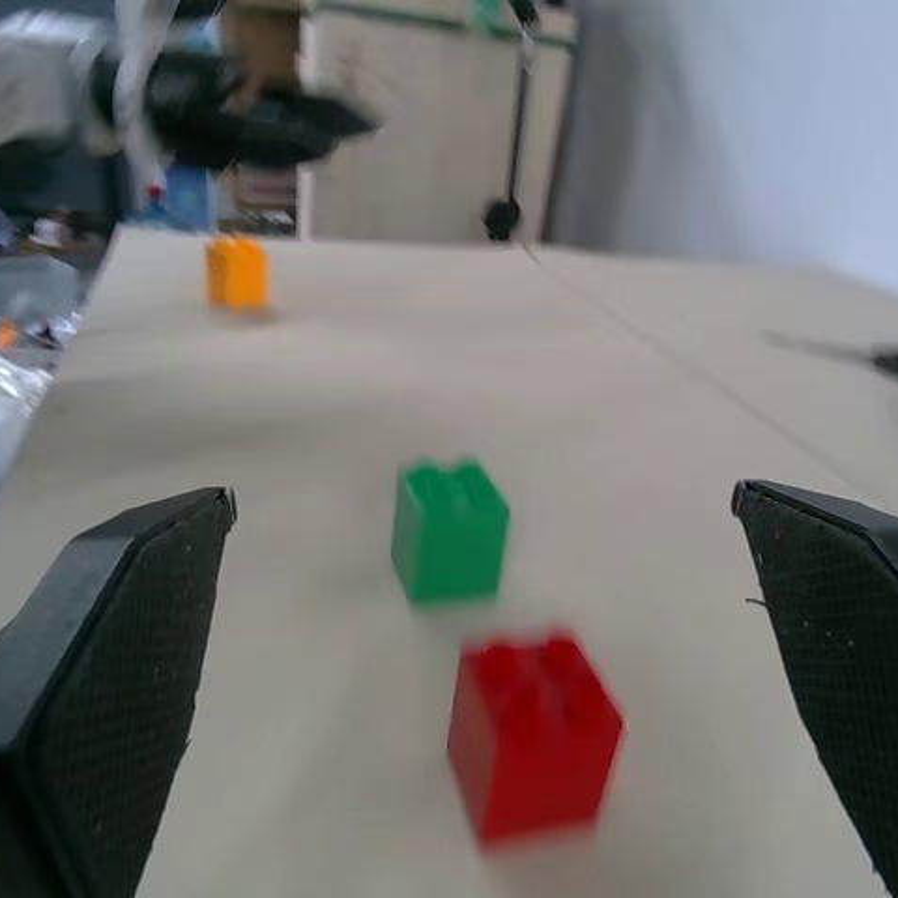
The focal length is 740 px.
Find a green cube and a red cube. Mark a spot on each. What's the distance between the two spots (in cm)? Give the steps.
Green cube: pixel (449, 532), depth ≈ 24.2 cm
Red cube: pixel (532, 738), depth ≈ 16.1 cm
Offset across the image ≈ 4.0 cm
Depth offset = 24.2 − 16.1 = 8.1 cm
Straight-line distance = √(offset across the image² + depth offset²) = √(4.0² + 8.1²) = 9.0 cm
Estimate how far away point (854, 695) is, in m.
0.075
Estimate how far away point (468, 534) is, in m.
0.245
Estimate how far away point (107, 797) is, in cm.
6.4
